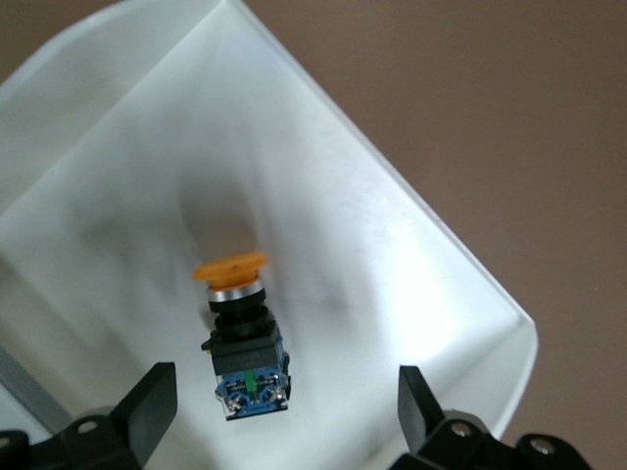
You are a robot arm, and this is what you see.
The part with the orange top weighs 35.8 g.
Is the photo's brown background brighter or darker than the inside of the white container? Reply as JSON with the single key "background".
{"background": "darker"}
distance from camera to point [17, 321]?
213 millimetres
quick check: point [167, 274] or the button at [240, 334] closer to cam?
the button at [240, 334]
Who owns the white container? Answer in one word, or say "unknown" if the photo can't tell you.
Unknown
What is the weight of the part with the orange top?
The part with the orange top weighs 35.8 g.
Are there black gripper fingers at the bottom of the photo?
Yes, there are two.
